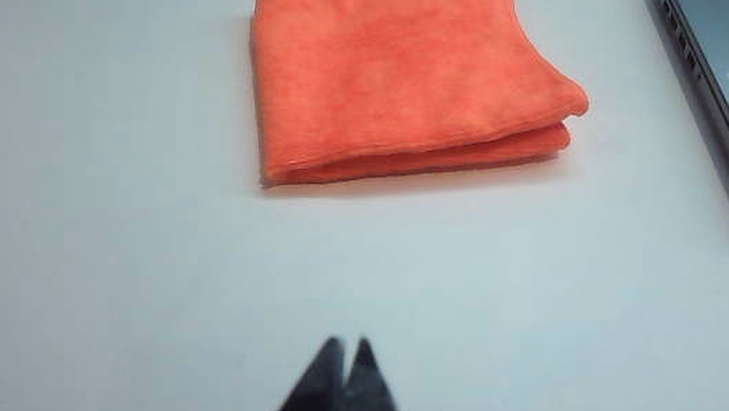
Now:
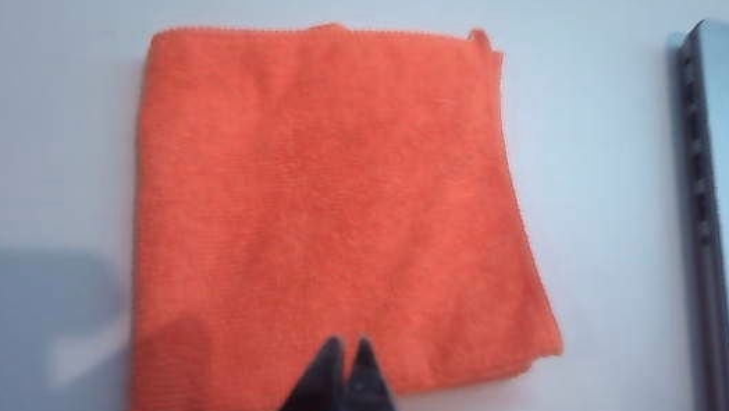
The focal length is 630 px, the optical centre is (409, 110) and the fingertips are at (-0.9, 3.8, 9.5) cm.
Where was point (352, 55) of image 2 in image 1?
out of view
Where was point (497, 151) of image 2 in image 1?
[516, 28]
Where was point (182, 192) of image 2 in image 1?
[289, 57]
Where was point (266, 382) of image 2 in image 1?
[367, 139]
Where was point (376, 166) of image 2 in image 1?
[428, 38]
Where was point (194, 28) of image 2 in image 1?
out of view
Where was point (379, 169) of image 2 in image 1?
[430, 39]
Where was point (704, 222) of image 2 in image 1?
[695, 67]
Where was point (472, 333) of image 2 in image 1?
[516, 105]
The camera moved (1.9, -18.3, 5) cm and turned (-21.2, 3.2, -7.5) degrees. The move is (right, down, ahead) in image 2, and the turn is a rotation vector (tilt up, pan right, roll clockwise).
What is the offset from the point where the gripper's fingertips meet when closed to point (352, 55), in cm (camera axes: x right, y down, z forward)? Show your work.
Match in image 1: out of view, so can't triangulate
Estimated depth ≈ 27.7 cm
Right of the camera = (x - centre x) × depth / focal length = (352 - 409) × 27.7 / 630 = -2.5 cm
Down from the camera = (y - centre y) × depth / focal length = (55 - 110) × 27.7 / 630 = -2.4 cm
From the fingertips = (right, down, depth) - fingertips = (-2.5, -2.4, 27.7) - (-0.9, 3.8, 9.5) = (-1.6, -6.2, 18.2) cm
Would closing now pinch that exact spot? no
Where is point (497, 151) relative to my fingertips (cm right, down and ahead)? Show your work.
Match in image 1: (516, 28)
Lens distortion: small
With the camera's turn undone = (516, 28) rotated by (21.2, -3.2, 7.5) degrees = (518, -216)
Disparity in y = -216 - 151 = -367 px
Pixels from centre = -216 - 110 = -326 px
Depth = (focal length × move down - pixels from centre × move ahead) / disparity = (630 × (-18.3) - (-326) × 5) / (-367) = (-11529 - (-1630)) / (-367) = -9899 / (-367) = 27.0 cm
Right of the camera = (x - centre x) × depth / focal length = (497 - 409) × 27.0 / 630 = 3.8 cm
Down from the camera = (y - centre y) × depth / focal length = (151 - 110) × 27.0 / 630 = 1.8 cm
From the fingertips = (right, down, depth) - fingertips = (3.8, 1.8, 27.0) - (-0.9, 3.8, 9.5) = (4.7, -2.0, 17.5) cm
Would closing now pinch that exact spot? no
